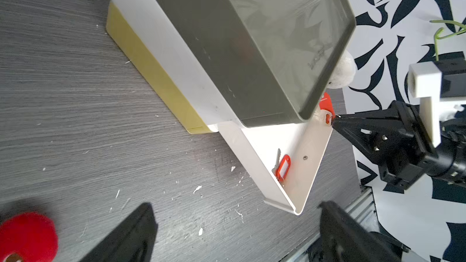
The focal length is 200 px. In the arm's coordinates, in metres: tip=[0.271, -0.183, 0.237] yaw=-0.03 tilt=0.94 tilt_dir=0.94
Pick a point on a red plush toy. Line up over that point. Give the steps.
Red plush toy: pixel (6, 246)
Spot straight below the gripper: (135, 178)
Gap right in the image: about -0.104 m
Gap up in the image: about -0.044 m
Image right, in the arm's axes = (cos(yaw), sin(yaw)) = (cos(-0.03), sin(-0.03)) = (1.000, -0.030)
Image up, in the arm's axes = (-sin(yaw), cos(yaw)) = (0.030, 1.000)
Move = gap right * image right + gap up * image up = -0.104 * (1.000, -0.030) + (-0.044) * (0.030, 1.000) = (-0.105, -0.041) m
New position = tip + move = (0.271, -0.183) + (-0.105, -0.041) = (0.166, -0.224) m
Length of the move = sqrt((-0.105)^2 + (-0.041)^2) = 0.113 m
Lined up already (within 0.02 m)? 0.113 >= 0.02, so no
